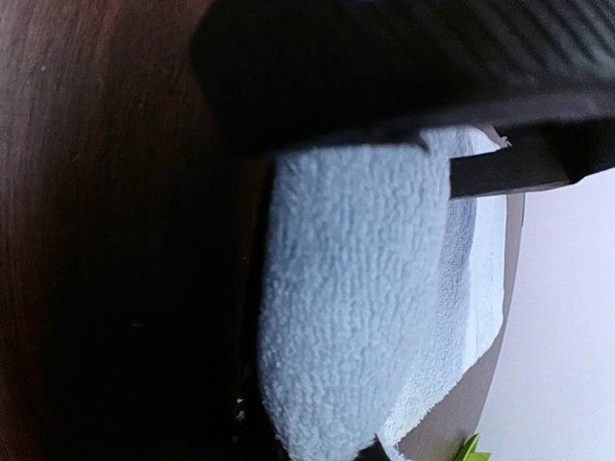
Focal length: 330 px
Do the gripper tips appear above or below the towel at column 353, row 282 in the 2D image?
Below
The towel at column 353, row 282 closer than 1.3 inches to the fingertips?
No
